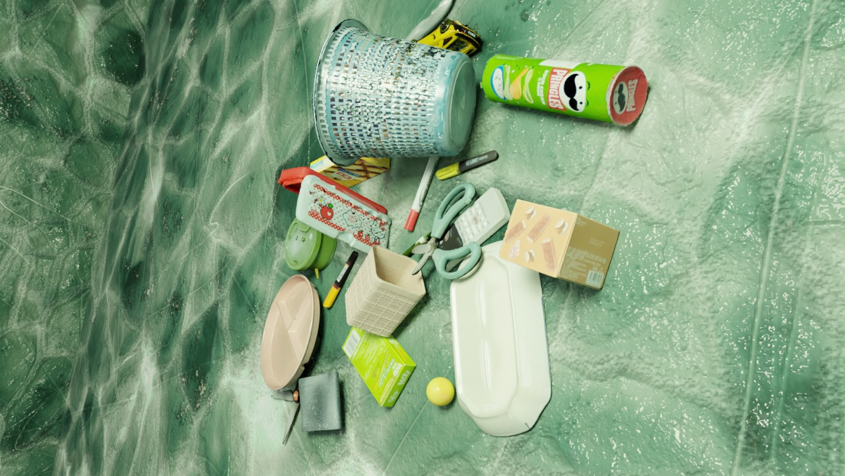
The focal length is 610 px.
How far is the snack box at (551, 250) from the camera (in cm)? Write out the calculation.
Opposite edges: (507, 226), (610, 260)
Physical size ≈ 13.2 cm
Size in the image = sqrt((610 - 507)^2 + (260 - 226)^2) = 108 px
Depth = focal length * physical size / size in the image = 610 * 13.2 / 108 = 74.6 cm
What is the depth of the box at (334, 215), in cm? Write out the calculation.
Opposite edges: (278, 181), (389, 238)
Physical size ≈ 20.9 cm
Size in the image = sqrt((389 - 278)^2 + (238 - 181)^2) = 125 px
Depth = focal length * physical size / size in the image = 610 * 20.9 / 125 = 102.0 cm
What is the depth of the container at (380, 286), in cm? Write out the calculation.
Opposite edges: (406, 256), (365, 331)
Physical size ≈ 13.6 cm
Size in the image = sqrt((406 - 365)^2 + (331 - 256)^2) = 85 px
Depth = focal length * physical size / size in the image = 610 * 13.6 / 85 = 97.6 cm
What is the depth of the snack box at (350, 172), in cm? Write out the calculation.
Opposite edges: (309, 165), (389, 168)
Physical size ≈ 15.0 cm
Size in the image = sqrt((389 - 309)^2 + (168 - 165)^2) = 80 px
Depth = focal length * physical size / size in the image = 610 * 15.0 / 80 = 114.4 cm
